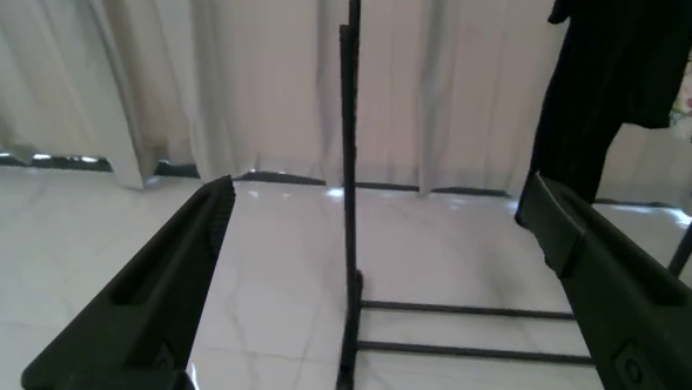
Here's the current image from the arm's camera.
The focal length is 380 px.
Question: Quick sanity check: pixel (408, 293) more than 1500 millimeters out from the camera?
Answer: No

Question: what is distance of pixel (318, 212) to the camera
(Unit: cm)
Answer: Maybe 153.3 centimeters.

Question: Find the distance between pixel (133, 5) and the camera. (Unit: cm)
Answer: Looks like 144.2 centimeters.

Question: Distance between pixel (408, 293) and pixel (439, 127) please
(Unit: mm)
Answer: Roughly 721 millimeters in a straight line.

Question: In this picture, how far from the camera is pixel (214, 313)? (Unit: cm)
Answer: Approximately 107.8 centimeters.

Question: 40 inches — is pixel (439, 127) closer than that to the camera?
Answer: No

